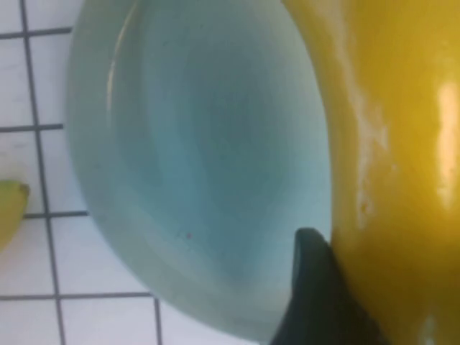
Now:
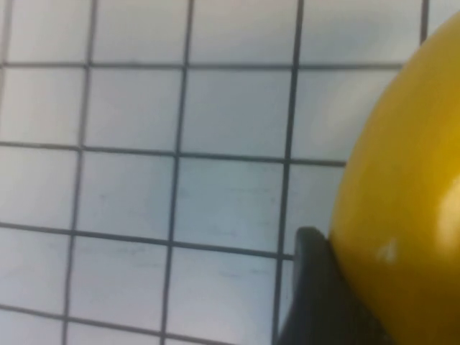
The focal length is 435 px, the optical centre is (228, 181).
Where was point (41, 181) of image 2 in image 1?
out of view
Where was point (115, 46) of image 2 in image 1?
out of view
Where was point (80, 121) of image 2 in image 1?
out of view
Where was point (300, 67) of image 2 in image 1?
out of view
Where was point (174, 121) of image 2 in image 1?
out of view
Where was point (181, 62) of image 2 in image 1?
out of view
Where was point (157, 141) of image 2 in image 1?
out of view
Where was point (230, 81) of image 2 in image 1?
out of view
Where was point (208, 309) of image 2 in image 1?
out of view
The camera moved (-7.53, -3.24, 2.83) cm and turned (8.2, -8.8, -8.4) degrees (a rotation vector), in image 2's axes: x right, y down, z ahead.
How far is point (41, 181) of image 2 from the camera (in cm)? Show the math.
Same point in image 1: out of view, so can't triangulate
Depth by eye: about 20.9 cm
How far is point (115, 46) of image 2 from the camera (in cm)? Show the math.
Same point in image 1: out of view, so can't triangulate
Depth by eye: about 20.2 cm
